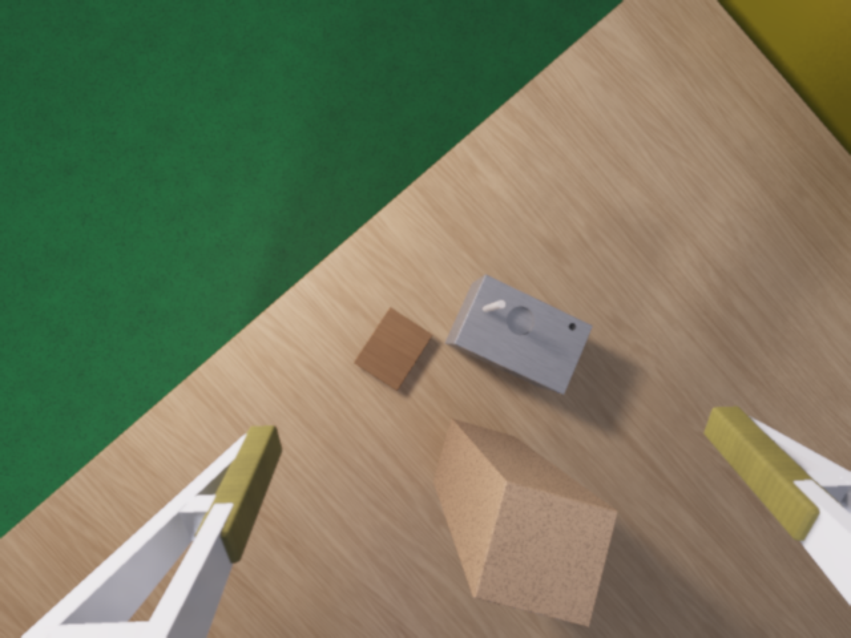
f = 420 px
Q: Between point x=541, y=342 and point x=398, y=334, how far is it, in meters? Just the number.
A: 0.14
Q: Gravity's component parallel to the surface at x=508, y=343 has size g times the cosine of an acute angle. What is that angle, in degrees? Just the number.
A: 90
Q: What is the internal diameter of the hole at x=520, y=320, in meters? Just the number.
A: 0.03
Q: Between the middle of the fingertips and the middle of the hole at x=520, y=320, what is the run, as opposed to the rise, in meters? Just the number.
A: 0.11
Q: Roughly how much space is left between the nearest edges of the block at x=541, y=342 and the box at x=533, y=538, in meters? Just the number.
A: 0.06
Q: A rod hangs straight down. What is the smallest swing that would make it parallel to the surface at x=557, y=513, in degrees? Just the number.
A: 90
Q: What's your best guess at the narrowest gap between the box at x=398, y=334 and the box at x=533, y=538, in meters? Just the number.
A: 0.06
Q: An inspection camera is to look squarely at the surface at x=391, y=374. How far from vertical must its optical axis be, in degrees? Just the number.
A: 0
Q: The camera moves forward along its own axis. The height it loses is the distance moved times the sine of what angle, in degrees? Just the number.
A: 84
